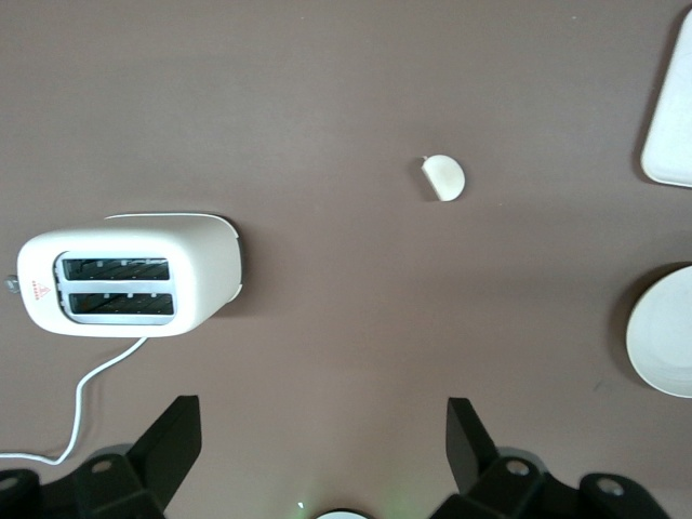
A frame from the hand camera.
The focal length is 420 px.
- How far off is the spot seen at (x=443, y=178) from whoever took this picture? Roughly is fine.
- 21 inches
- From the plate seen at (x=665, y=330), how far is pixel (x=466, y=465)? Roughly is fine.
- 25 inches
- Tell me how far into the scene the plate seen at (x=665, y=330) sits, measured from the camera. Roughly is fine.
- 24 inches
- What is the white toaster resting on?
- A plain grey-brown surface
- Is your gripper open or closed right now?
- Open
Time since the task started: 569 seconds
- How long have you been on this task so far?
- 569 seconds
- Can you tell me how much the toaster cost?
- I can't tell what the toaster cost from a photo.
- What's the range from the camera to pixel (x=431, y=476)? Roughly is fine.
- 27 inches
